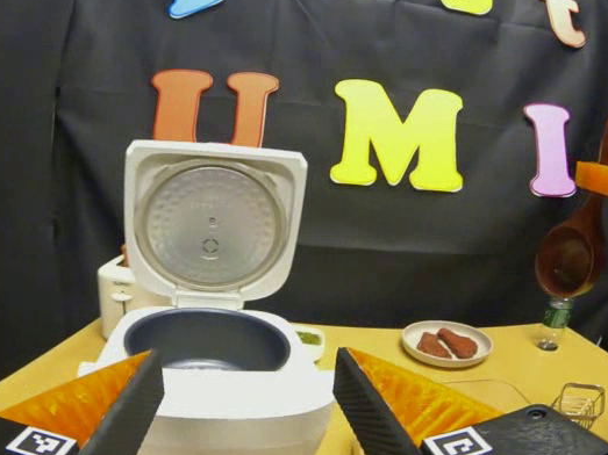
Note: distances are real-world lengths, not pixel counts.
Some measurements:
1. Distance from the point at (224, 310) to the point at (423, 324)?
467 mm
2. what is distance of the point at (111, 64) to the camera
742 mm
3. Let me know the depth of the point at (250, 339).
472 mm
